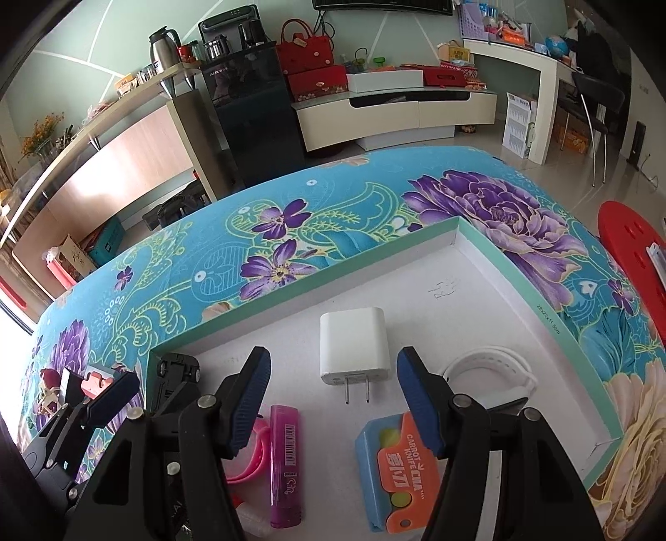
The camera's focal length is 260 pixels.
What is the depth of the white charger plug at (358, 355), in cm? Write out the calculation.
True span ≈ 4.1 cm
Edges: (319, 358), (389, 353)
Span in pixels = √((389 − 319)² + (358 − 353)²) = 70 px
Depth = focal length × true span / span in pixels = 260 × 4.1 / 70 = 15.2 cm
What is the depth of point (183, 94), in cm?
64.8
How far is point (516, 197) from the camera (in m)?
0.235
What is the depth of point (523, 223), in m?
0.210
